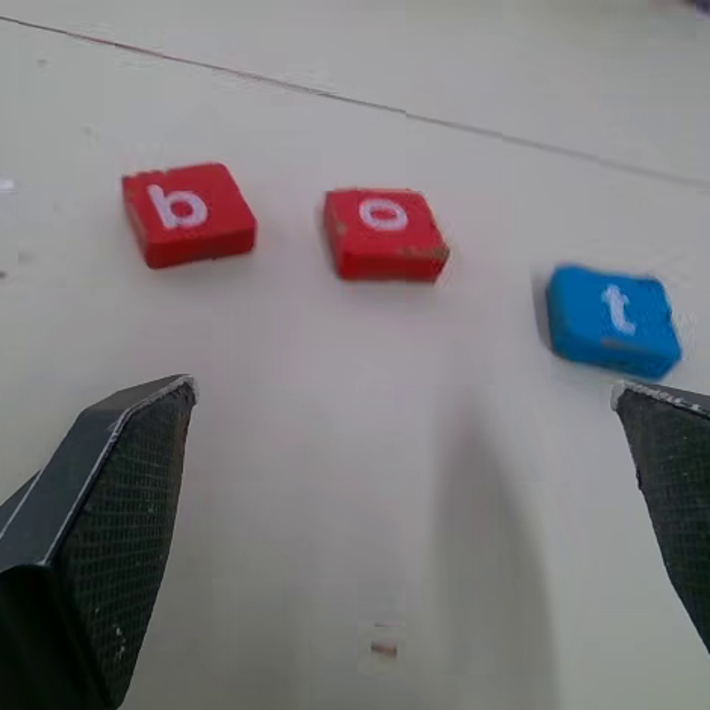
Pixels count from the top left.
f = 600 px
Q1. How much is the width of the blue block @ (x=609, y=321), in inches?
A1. 1.3 inches

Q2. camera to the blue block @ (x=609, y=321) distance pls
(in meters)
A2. 0.157 meters

